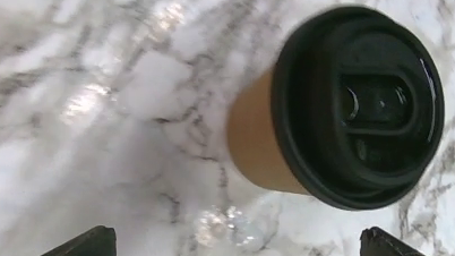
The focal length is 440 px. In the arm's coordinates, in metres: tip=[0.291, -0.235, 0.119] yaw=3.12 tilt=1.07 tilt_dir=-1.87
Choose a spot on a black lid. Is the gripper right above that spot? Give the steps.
Black lid: at (357, 84)
Spot straight below the gripper: (159, 239)
Gap right in the picture ≈ 0.052 m
Gap up in the picture ≈ 0.061 m
Picture right, in the arm's axes = (cos(yaw), sin(yaw)) = (cos(3.12), sin(3.12)) = (-1.000, 0.022)
Picture up, in the arm's axes = (-sin(yaw), cos(yaw)) = (-0.022, -1.000)
Move = gap right × picture right + gap up × picture up = 0.052 × (-1.000, 0.022) + 0.061 × (-0.022, -1.000) = (-0.053, -0.060) m
New position = tip + move = (0.291, -0.235) + (-0.053, -0.060) = (0.238, -0.295) m
Length of the move = √((-0.053)² + (-0.060)²) = 0.080 m
Lined up (within 0.02 m)? 0.080 ≥ 0.02, so no
